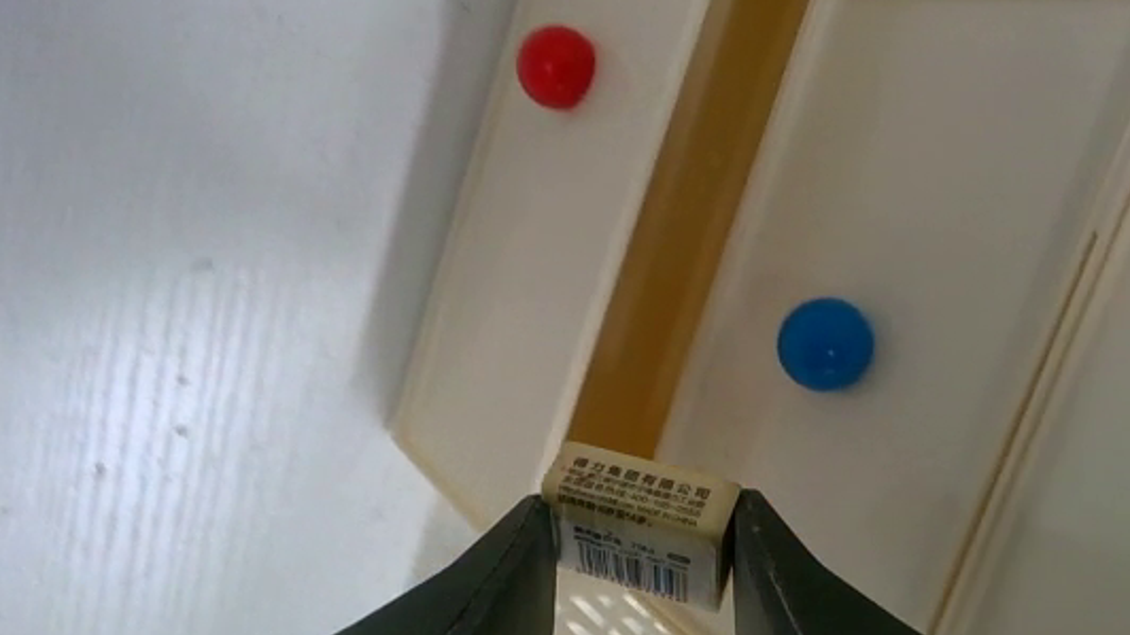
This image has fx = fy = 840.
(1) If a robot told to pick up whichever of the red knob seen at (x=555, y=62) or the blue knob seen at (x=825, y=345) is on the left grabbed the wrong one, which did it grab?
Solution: The blue knob
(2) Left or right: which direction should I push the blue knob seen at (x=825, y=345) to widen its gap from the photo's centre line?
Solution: Right
